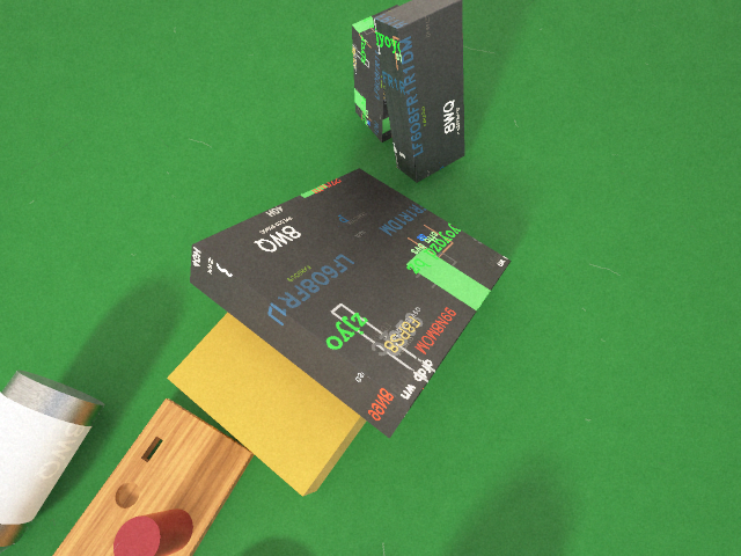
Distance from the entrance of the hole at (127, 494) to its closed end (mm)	5
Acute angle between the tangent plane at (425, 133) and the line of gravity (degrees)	19
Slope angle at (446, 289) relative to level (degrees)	30
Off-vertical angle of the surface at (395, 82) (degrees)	0
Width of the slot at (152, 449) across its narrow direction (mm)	6
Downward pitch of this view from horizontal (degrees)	66
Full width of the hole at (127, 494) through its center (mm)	16
